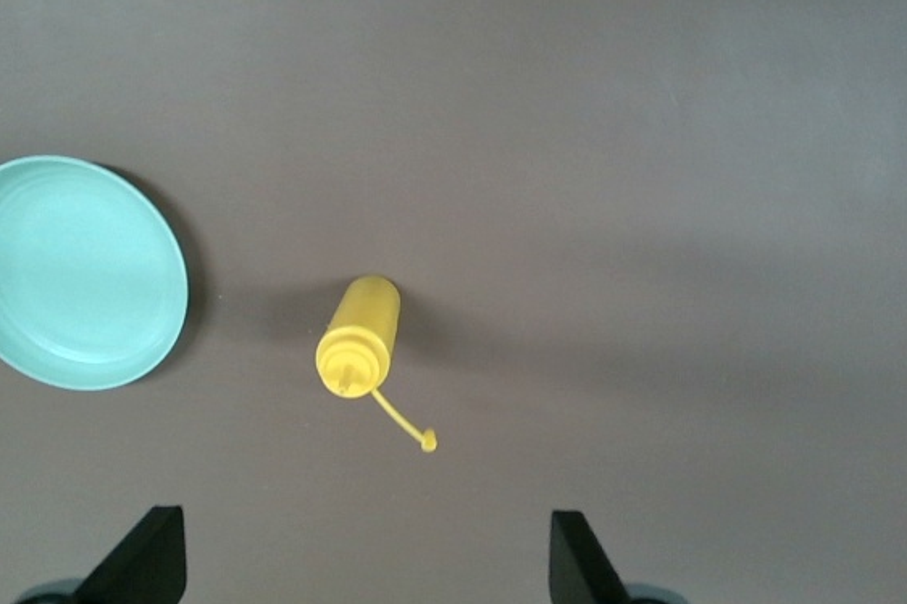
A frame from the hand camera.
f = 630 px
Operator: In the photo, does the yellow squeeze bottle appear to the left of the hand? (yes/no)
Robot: Yes
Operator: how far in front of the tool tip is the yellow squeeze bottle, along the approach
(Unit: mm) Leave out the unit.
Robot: 226
